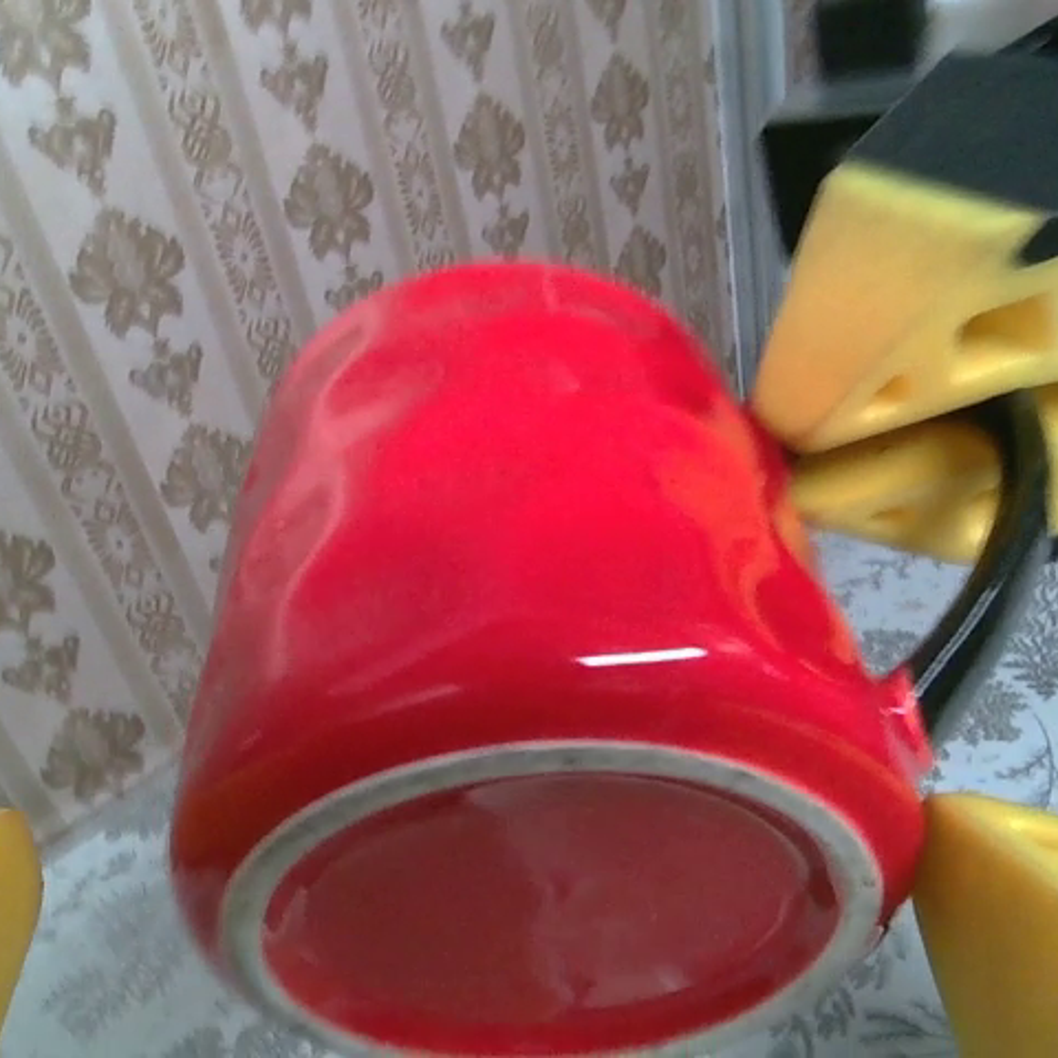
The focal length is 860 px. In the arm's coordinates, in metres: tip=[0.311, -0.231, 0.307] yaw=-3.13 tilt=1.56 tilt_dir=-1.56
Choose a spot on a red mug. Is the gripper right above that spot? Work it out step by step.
Red mug: at (554, 772)
Going straight down, the gripper lands at: (462, 844)
Offset right in the picture ≈ 0.012 m
Offset up in the picture ≈ -0.010 m, ignoring height (the point only appears above the landing spot because of the viewpoint)
Picture right, in the arm's axes = (cos(yaw), sin(yaw)) = (cos(-3.13), sin(-3.13)) = (-1.000, -0.012)
Picture up, in the arm's axes = (-sin(yaw), cos(yaw)) = (0.012, -1.000)
Move = offset right · picture right + offset up · picture up = 0.012 · (-1.000, -0.012) + (-0.010) · (0.012, -1.000) = (-0.012, 0.010) m
Goal = tip + move = (0.311, -0.231) + (-0.012, 0.010) = (0.299, -0.221) m
Distance to move = √((-0.012)² + 0.010²) = 0.016 m
Lined up (within 0.02 m)? 0.016 < 0.02, so yes
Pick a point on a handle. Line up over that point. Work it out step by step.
Handle: at (959, 651)
Going straight down, the gripper lands at: (462, 844)
Offset right in the picture ≈ 0.059 m
Offset up in the picture ≈ 0.014 m
Picture right, in the arm's axes = (cos(yaw), sin(yaw)) = (cos(-3.13), sin(-3.13)) = (-1.000, -0.012)
Picture up, in the arm's axes = (-sin(yaw), cos(yaw)) = (0.012, -1.000)
Move = offset right · picture right + offset up · picture up = 0.059 · (-1.000, -0.012) + 0.014 · (0.012, -1.000) = (-0.059, -0.015) m
Goal = tip + move = (0.311, -0.231) + (-0.059, -0.015) = (0.252, -0.246) m
Distance to move = √((-0.059)² + (-0.015)²) = 0.061 m
Lined up already (within 0.02 m)? 0.061 ≥ 0.02, so no
